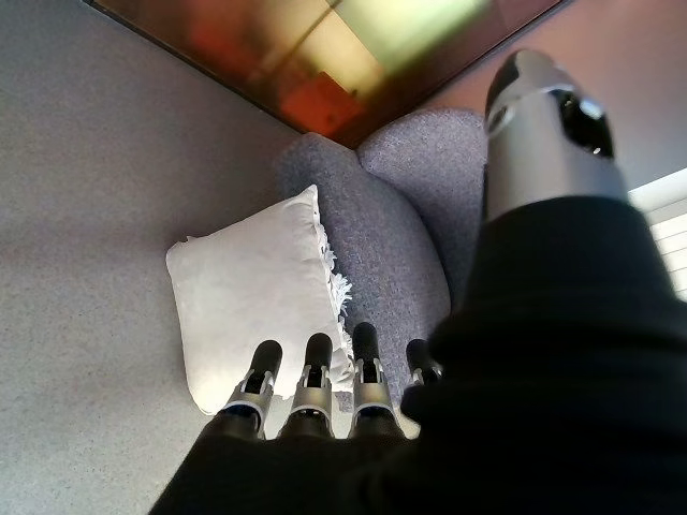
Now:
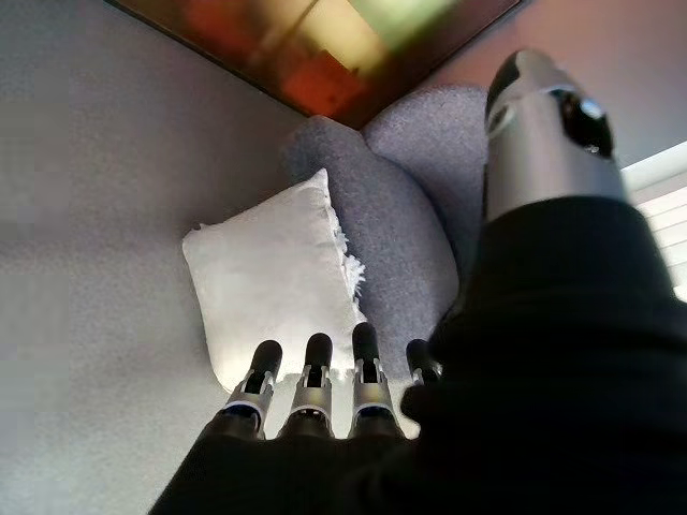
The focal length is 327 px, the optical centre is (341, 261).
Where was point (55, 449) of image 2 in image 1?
[12, 468]
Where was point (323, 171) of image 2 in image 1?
[313, 187]
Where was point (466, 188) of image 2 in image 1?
[460, 210]
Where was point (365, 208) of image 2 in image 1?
[355, 226]
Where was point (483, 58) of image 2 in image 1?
[478, 85]
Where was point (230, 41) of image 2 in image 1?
[230, 58]
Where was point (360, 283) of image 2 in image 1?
[346, 302]
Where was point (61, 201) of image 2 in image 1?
[42, 207]
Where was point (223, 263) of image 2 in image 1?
[206, 276]
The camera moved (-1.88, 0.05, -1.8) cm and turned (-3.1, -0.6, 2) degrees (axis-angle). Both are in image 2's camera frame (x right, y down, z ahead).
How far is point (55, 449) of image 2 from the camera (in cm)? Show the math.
Match in image 1: (12, 468)
Lens distortion: too large to triangulate
Estimated depth ≈ 50.5 cm
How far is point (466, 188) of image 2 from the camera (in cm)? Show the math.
Match in image 1: (460, 210)
Lens distortion: small
Corrected for the turn = (460, 210) rotated by (3.1, 0.6, -2) degrees = (463, 187)
Disparity in x = 463 - 466 = -3 px, too small to triangulate
Estimated depth ≈ 109.6 cm
